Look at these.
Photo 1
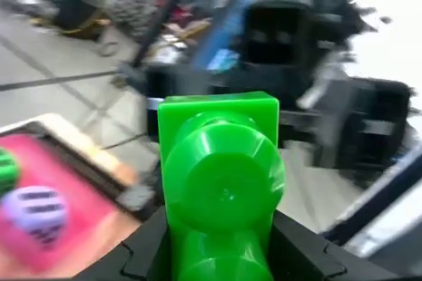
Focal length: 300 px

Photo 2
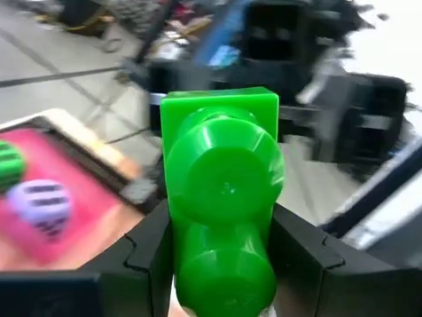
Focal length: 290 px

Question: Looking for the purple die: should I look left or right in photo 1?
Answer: left

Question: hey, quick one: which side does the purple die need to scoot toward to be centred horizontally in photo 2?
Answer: right

